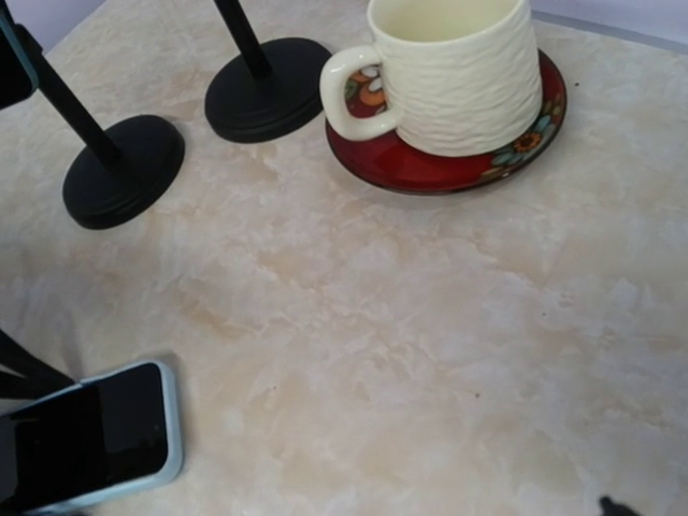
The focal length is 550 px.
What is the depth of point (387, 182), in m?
0.323
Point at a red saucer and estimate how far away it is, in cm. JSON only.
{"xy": [385, 161], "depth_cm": 33.7}
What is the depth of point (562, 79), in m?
0.330
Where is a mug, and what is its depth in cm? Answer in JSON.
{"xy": [457, 59], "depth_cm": 27.1}
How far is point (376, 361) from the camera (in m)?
0.285
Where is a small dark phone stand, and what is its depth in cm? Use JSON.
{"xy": [263, 96], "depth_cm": 40.9}
